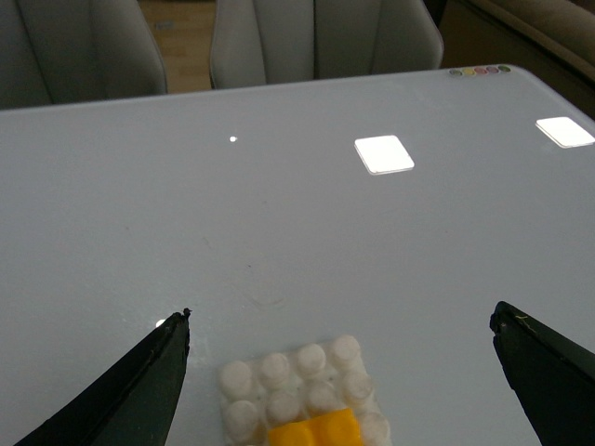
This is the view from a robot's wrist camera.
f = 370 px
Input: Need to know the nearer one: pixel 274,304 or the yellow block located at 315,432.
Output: the yellow block located at 315,432
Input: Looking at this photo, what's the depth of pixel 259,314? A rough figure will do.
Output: 368 mm
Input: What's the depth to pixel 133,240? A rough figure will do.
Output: 423 mm
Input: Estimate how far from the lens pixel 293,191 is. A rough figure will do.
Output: 491 mm
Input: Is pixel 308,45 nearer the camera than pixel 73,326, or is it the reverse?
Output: pixel 73,326
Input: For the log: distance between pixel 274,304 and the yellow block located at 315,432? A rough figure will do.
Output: 146 mm
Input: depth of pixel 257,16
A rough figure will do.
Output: 737 mm
